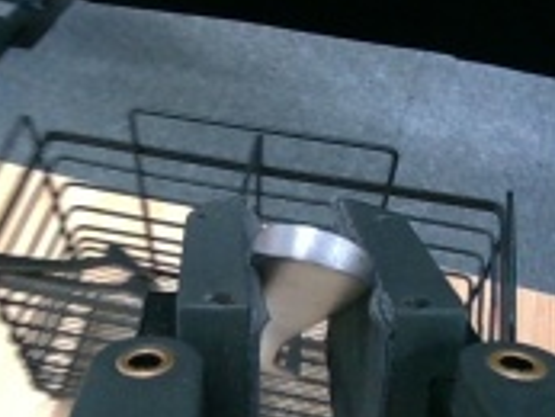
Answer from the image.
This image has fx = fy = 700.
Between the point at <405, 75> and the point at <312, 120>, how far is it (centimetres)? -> 23.6 centimetres
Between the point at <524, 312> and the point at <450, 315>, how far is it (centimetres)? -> 34.5 centimetres
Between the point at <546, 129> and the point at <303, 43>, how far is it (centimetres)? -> 53.3 centimetres
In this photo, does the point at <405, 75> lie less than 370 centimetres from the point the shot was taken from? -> Yes
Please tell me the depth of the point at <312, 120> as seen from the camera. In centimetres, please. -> 139.6 centimetres
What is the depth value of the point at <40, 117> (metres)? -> 1.395 metres
